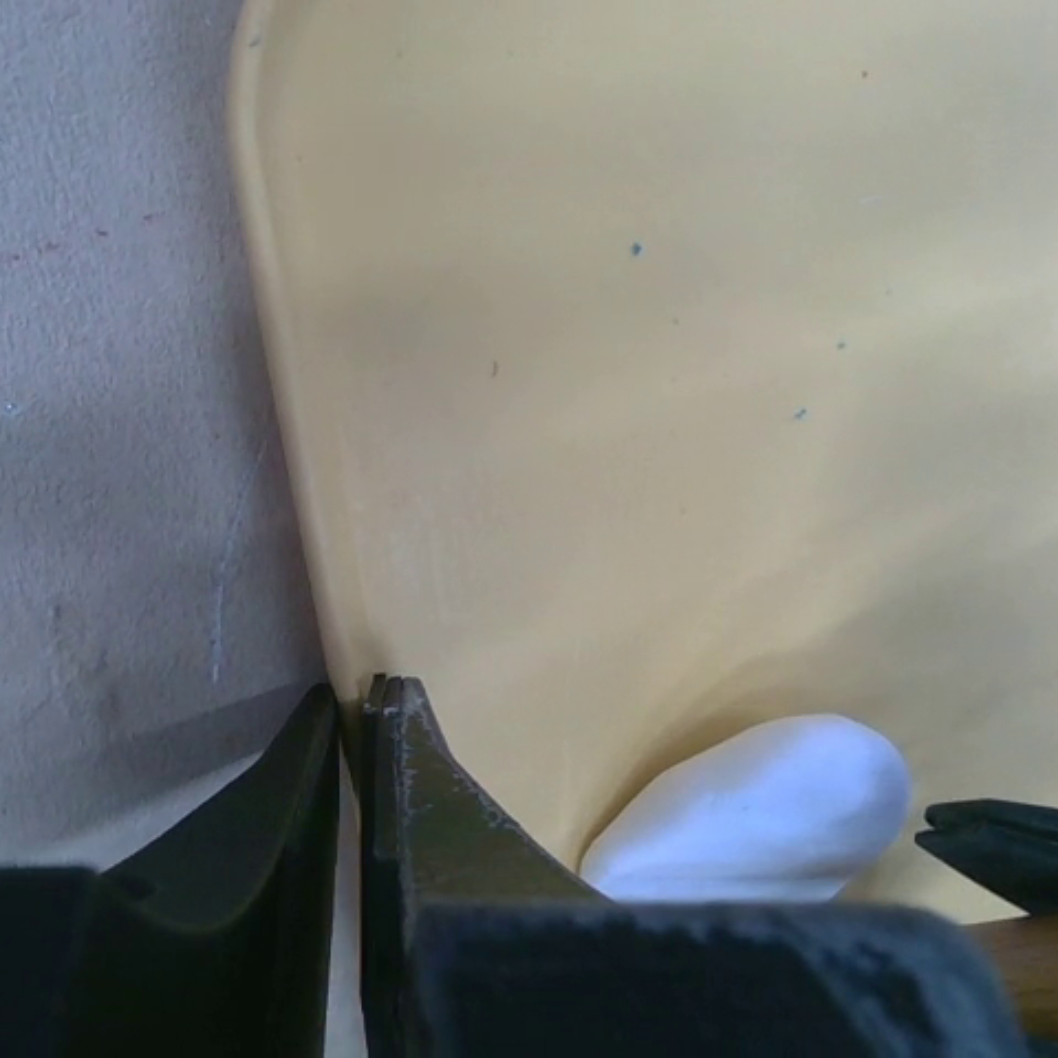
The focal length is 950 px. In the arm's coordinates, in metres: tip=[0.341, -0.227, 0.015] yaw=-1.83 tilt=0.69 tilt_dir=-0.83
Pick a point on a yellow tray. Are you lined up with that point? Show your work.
Yellow tray: pixel (794, 331)
Spot straight below the gripper: (361, 683)
Error right in the image ≈ 0.082 m
Error up in the image ≈ 0.054 m
Image right, in the arm's axes = (cos(yaw), sin(yaw)) = (cos(-1.83), sin(-1.83)) = (-0.256, -0.967)
Image up, in the arm's axes = (-sin(yaw), cos(yaw)) = (0.967, -0.256)
Move = error right × image right + error up × image up = 0.082 × (-0.256, -0.967) + 0.054 × (0.967, -0.256) = (0.031, -0.093) m
New position = tip + move = (0.341, -0.227) + (0.031, -0.093) = (0.372, -0.320) m
Distance to move = √(0.031² + (-0.093)²) = 0.098 m
Lined up (within 0.02 m)? 0.098 ≥ 0.02, so no
